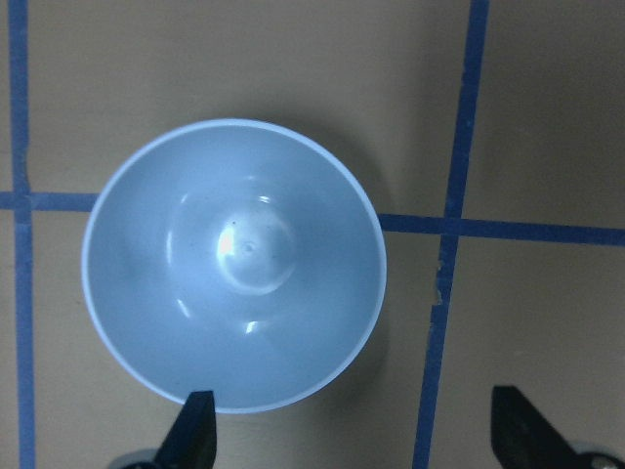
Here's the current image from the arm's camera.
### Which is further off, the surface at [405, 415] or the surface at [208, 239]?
surface at [405, 415]

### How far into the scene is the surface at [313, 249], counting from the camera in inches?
9.7

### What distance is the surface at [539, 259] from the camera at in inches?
10.4

